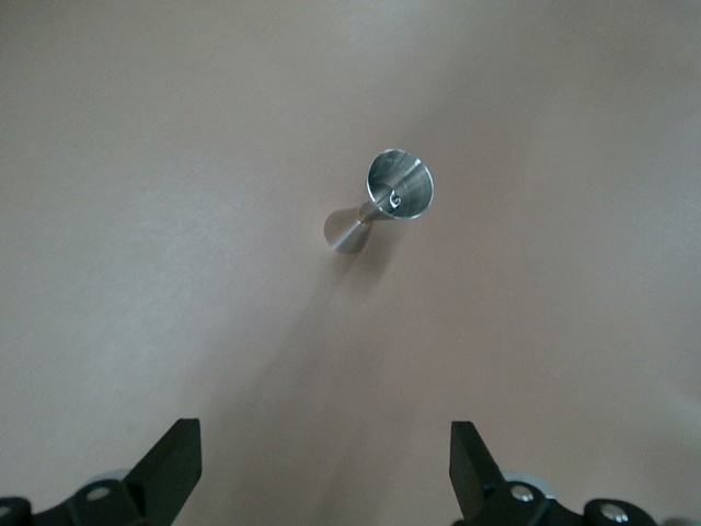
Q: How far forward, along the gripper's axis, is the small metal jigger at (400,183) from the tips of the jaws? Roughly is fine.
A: 14 cm
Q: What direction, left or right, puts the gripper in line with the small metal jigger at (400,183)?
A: right
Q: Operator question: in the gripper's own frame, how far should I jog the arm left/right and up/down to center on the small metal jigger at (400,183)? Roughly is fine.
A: right 4 cm / up 11 cm
